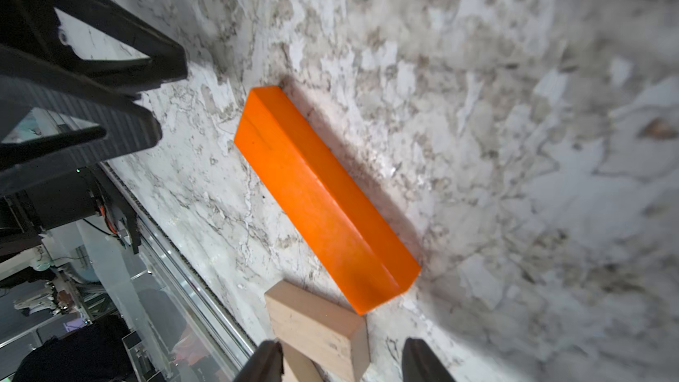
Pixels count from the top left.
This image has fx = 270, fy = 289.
| the orange bar z-depth (centimetres) | 9.5 |
| length (the orange bar) (centimetres) | 8.6 |
| the orange bar width, estimated (centimetres) | 2.9 |
